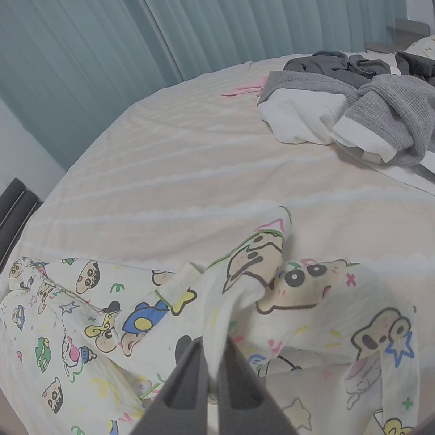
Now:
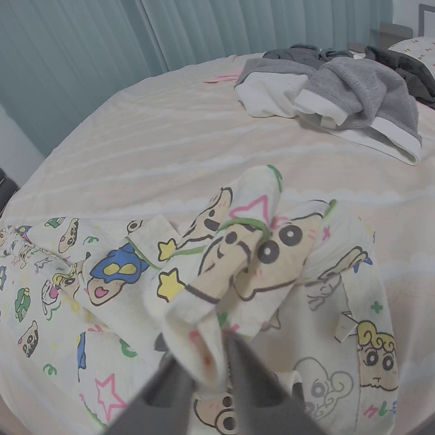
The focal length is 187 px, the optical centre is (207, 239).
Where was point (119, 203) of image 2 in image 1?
[136, 254]
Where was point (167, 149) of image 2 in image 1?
[187, 184]
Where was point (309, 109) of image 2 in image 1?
[351, 141]
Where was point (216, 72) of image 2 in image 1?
[233, 83]
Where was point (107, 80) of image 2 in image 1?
[121, 92]
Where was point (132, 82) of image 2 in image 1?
[147, 93]
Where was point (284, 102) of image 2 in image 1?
[319, 127]
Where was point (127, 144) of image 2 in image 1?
[142, 173]
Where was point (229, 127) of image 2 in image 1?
[257, 157]
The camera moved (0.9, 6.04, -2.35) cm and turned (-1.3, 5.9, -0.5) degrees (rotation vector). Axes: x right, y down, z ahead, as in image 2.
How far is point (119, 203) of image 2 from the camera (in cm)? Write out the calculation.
Same point in image 1: (136, 254)
Lens distortion: too large to triangulate
Estimated depth ≈ 23.5 cm
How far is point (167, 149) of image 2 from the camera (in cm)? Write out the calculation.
Same point in image 1: (187, 184)
Lens distortion: too large to triangulate
Estimated depth ≈ 28.2 cm
